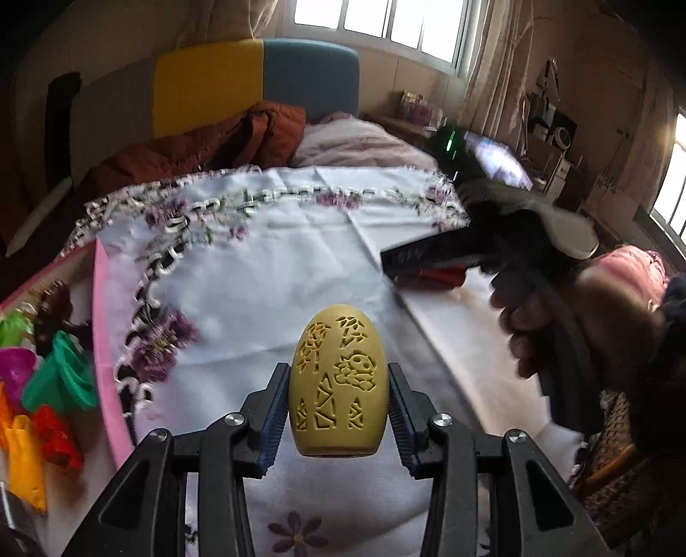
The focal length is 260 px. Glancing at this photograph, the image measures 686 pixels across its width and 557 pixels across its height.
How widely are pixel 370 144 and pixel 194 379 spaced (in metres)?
0.64

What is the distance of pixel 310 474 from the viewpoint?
0.12 metres

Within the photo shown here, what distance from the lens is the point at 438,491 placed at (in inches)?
1.90

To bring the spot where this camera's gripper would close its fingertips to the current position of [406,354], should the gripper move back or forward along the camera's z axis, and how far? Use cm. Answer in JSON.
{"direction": "forward", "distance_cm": 5.5}

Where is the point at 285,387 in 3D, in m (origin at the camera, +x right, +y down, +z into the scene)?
(-0.021, 0.036, 0.100)

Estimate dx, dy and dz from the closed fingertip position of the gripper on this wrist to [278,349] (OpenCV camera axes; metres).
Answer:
(-0.039, -0.001, 0.043)

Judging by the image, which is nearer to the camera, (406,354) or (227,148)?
(406,354)

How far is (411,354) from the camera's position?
18.6 centimetres

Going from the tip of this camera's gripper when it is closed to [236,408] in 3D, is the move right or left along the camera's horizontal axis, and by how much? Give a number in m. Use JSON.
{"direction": "left", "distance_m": 0.059}

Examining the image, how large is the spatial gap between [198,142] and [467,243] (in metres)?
0.71

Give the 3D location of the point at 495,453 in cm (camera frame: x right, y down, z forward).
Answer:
(4.9, 4.8, 6.0)

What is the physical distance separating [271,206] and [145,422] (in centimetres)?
27.5

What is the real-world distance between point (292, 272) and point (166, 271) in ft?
0.40

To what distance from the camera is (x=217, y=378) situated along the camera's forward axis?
0.489 ft

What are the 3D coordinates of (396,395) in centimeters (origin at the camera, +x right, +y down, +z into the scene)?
(2.2, 3.6, 9.1)

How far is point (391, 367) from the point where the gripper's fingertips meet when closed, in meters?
0.03

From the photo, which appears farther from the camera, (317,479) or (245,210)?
(245,210)

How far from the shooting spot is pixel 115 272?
20.0cm

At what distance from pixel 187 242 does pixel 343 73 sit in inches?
37.20

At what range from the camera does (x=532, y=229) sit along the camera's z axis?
0.326 feet

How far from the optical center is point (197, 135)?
57.1cm

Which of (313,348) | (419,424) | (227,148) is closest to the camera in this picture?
(419,424)

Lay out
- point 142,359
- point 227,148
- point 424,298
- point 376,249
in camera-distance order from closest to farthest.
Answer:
point 142,359 < point 424,298 < point 376,249 < point 227,148

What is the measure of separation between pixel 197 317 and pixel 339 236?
17.1 centimetres

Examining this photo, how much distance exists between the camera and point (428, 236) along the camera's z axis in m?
0.15

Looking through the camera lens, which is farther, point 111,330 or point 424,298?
point 424,298

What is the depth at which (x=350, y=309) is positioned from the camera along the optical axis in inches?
4.67
